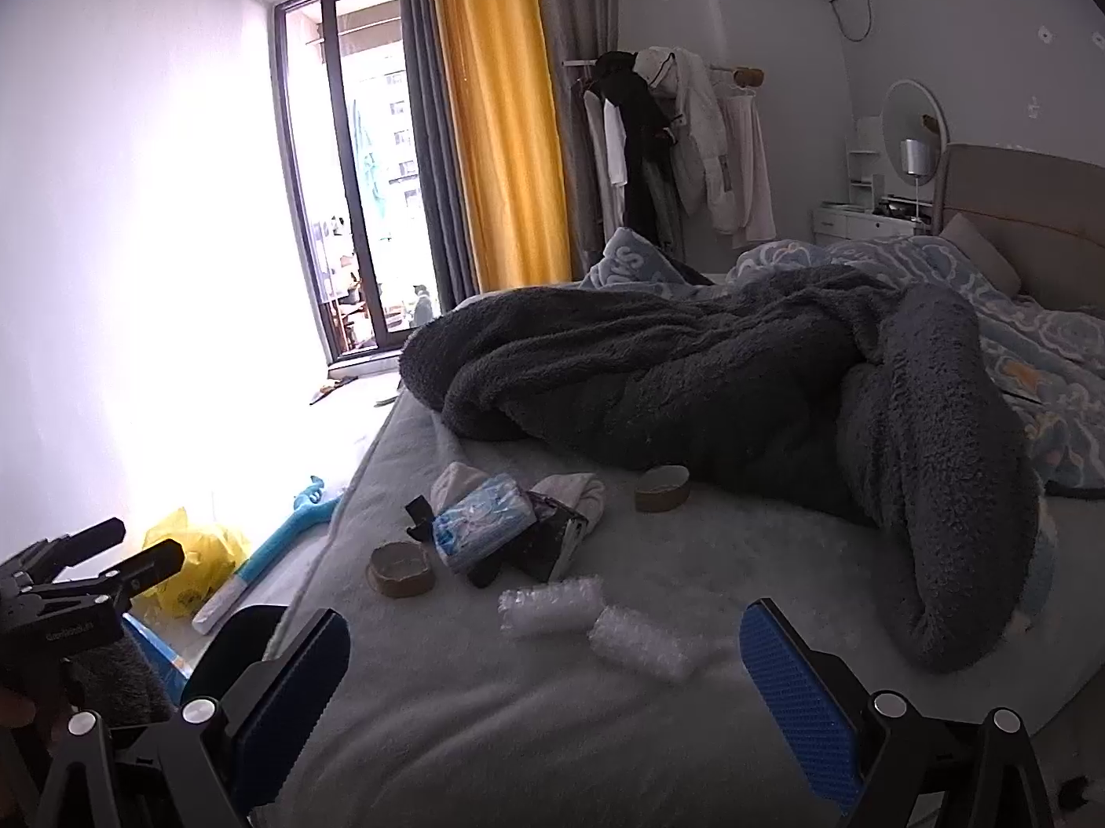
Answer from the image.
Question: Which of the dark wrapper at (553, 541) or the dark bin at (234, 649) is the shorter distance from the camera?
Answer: The dark wrapper is closer to the camera.

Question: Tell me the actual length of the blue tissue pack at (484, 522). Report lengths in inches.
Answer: Around 3.0 in, longest side.

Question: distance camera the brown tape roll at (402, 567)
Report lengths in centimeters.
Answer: The brown tape roll at (402, 567) sits about 34.8 cm away.

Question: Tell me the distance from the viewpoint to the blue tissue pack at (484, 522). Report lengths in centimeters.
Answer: That's 34.2 cm.

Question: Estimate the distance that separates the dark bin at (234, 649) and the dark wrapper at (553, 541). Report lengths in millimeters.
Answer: Around 538 mm.

